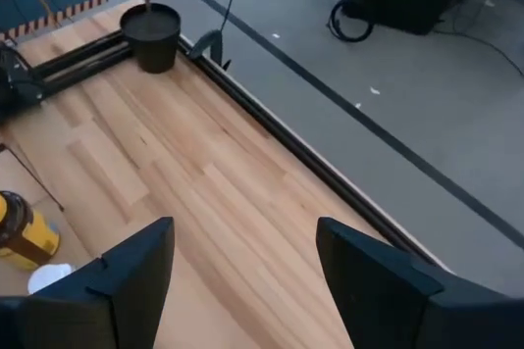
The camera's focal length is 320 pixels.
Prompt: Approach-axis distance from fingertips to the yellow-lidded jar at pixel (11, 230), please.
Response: Projected onto the approach axis, the distance from the fingertips to the yellow-lidded jar at pixel (11, 230) comes to 21.5 cm.

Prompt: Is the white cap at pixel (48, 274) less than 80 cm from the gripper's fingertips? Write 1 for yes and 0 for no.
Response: 1

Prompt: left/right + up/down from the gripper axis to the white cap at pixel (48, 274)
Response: The in-plane displacement from the gripper axis to the white cap at pixel (48, 274) amounts to 20.3 cm left and 17.5 cm down.

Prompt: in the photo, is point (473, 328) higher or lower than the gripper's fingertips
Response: Point (473, 328) is lower in the photo.

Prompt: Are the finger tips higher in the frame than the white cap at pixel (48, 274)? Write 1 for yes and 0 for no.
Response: 1.

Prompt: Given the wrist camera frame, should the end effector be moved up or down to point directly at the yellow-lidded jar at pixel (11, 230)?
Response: For the fingers to point right at the yellow-lidded jar at pixel (11, 230), the wrist-cam view says move down.

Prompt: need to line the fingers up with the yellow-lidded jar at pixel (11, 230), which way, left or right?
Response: To line up with the yellow-lidded jar at pixel (11, 230), the gripper must shift left.

